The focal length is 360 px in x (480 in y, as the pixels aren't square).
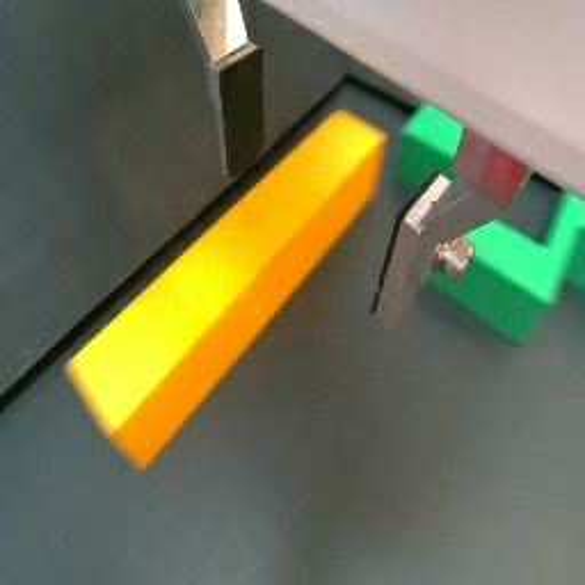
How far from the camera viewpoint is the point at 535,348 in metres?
0.196

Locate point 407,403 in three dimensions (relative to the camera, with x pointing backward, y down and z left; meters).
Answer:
(-0.183, 0.042, -0.063)

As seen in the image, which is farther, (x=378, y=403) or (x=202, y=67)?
(x=202, y=67)

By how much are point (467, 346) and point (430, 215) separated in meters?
0.116

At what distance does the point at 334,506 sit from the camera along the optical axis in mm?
161

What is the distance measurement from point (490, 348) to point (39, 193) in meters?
0.254

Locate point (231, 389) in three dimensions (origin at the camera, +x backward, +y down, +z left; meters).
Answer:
(-0.190, 0.038, 0.028)

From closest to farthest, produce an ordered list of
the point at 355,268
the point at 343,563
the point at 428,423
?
the point at 343,563 → the point at 428,423 → the point at 355,268

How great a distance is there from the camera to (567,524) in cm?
15.5

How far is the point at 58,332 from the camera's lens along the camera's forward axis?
0.640 ft

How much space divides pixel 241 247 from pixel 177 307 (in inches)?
1.58

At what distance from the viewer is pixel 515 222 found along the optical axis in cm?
24.1

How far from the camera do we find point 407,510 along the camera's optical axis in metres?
0.159

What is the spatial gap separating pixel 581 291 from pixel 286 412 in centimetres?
18.7

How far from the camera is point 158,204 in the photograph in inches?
8.92

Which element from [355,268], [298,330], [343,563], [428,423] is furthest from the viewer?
[355,268]

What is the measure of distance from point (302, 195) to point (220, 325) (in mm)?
75

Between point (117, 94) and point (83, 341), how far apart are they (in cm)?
11.2

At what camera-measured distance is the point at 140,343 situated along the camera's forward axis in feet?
0.527

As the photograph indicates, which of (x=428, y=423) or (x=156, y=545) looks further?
(x=428, y=423)

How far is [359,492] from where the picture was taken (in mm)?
164

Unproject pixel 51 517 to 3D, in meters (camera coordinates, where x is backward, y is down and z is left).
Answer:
(-0.162, 0.076, 0.107)

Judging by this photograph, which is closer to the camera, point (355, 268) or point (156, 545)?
point (156, 545)
